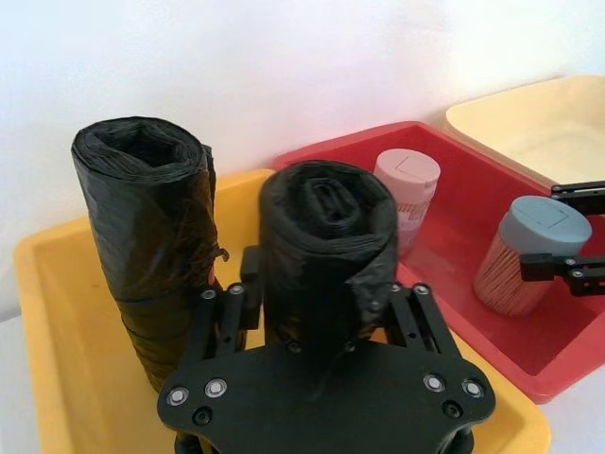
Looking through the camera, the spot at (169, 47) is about 221 mm away.
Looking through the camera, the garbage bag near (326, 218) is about 123 mm away.
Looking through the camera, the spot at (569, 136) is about 575 mm away.
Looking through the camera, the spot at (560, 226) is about 248 mm away.
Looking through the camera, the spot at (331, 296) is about 120 mm away.
